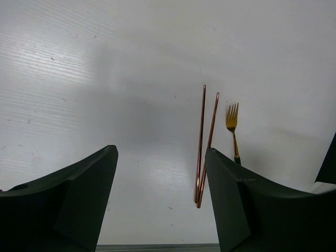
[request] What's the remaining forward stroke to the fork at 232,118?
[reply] 17.7 centimeters along the approach axis.
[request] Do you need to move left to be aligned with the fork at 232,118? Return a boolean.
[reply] false
